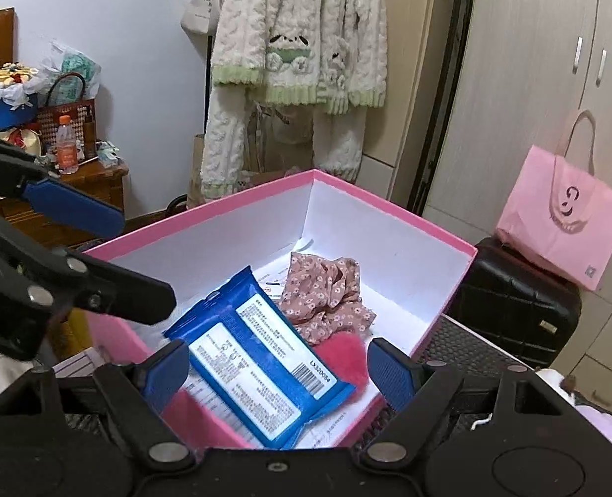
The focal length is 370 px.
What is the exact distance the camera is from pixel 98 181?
0.946 m

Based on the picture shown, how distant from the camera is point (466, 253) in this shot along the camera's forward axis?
0.337 meters

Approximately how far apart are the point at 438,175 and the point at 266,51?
0.603 meters

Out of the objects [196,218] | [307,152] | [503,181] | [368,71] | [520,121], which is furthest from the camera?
[307,152]

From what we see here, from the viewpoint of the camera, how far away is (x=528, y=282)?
0.789 meters

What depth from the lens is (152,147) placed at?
1412mm

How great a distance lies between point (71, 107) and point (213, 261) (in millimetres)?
1034

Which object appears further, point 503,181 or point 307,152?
point 307,152

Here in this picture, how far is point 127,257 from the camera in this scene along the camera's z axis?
25.7 centimetres

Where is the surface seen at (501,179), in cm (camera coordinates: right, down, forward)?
(55.4, -19.9, 93.1)

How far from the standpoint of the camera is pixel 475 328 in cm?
88.6

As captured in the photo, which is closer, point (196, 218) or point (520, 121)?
point (196, 218)

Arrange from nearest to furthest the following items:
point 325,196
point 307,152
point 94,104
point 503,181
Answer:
point 325,196
point 503,181
point 94,104
point 307,152

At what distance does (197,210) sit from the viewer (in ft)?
0.983

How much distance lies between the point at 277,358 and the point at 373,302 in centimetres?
17.7

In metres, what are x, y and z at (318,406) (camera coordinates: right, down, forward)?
(0.010, 0.113, 0.248)

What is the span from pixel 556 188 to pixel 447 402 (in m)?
0.936

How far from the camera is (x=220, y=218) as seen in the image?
32.7cm

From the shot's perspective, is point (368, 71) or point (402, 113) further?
point (402, 113)

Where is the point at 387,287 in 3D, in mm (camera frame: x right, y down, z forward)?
(93, 44, 411)

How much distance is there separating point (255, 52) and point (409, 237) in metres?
0.673

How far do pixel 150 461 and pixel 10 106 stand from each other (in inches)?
45.40

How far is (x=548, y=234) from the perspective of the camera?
0.773 meters
